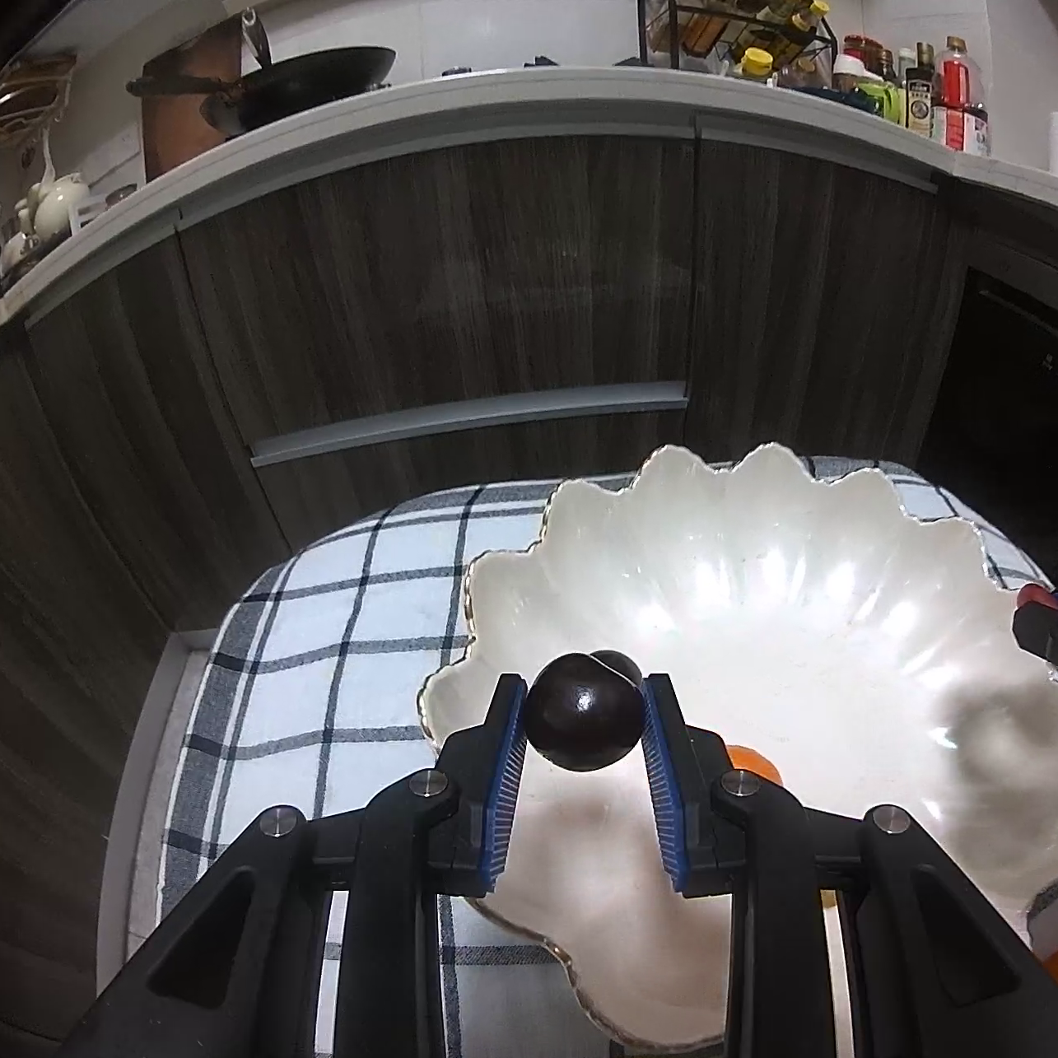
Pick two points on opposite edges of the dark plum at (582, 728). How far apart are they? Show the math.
Actual span ≈ 2.8 cm
Edge pixels: (581, 653), (584, 771)
Apparent span = √((584 − 581)² + (771 − 653)²) = 118 px
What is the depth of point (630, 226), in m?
0.46
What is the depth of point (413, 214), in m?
0.41
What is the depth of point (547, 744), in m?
0.11
